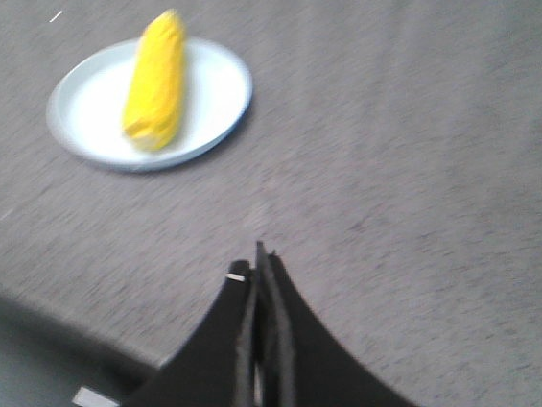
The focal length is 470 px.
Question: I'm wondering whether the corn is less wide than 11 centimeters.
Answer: yes

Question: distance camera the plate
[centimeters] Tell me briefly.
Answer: Somewhere near 48.3 centimeters.

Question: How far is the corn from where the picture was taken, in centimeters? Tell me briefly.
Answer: It's 42.4 centimeters away.

